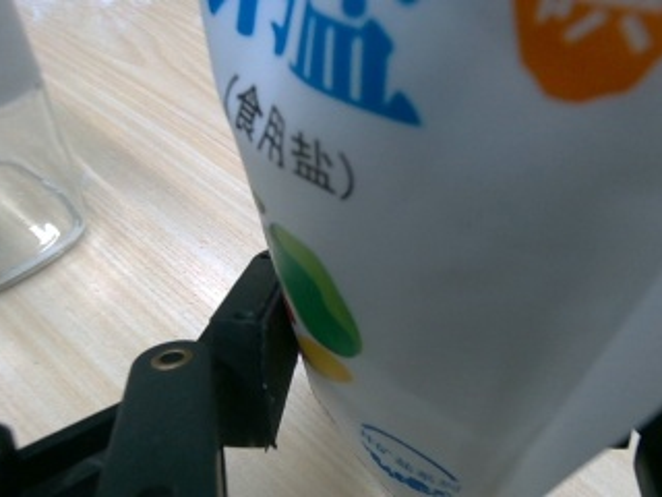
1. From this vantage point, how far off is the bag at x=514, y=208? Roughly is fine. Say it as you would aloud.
Four centimetres.
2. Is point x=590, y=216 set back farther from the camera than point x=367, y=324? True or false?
False.
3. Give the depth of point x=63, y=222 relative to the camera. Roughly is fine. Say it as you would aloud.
Twenty centimetres.
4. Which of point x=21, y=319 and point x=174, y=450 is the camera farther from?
Point x=21, y=319.
